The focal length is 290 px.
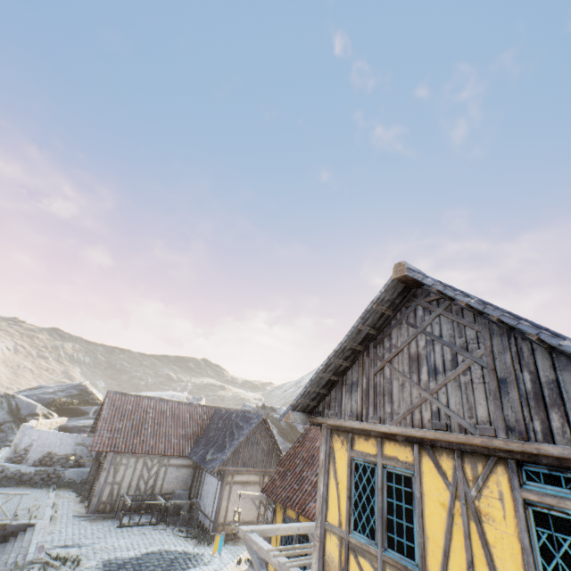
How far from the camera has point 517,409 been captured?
12.8 ft

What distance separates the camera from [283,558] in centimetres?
692

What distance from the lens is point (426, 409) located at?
494 cm

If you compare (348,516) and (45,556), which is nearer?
(348,516)

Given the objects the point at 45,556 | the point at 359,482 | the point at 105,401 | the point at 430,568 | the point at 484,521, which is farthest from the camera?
the point at 105,401

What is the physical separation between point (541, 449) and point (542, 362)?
1.09 metres

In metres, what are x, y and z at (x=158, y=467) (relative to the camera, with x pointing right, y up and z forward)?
(-7.61, -10.86, 17.08)

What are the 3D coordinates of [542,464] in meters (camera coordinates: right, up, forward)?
(3.37, -2.34, 3.74)

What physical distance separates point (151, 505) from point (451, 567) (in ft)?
59.2

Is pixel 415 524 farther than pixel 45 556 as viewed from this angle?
No

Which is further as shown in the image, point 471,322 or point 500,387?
point 471,322

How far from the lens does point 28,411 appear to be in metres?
26.5

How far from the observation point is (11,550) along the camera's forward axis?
38.9 feet

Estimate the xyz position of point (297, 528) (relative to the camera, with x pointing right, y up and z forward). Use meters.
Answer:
(0.37, -7.56, 8.88)

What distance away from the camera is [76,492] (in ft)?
57.8

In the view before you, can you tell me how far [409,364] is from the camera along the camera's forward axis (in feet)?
18.0

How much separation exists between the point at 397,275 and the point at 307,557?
7135 mm

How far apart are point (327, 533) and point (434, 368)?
13.8 ft

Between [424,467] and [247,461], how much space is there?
13970 mm

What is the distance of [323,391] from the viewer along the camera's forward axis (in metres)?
6.89

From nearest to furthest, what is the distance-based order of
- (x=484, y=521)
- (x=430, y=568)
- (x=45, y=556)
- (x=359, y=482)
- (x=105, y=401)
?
1. (x=484, y=521)
2. (x=430, y=568)
3. (x=359, y=482)
4. (x=45, y=556)
5. (x=105, y=401)

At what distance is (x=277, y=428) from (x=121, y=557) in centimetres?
2421

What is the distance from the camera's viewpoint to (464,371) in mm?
4648
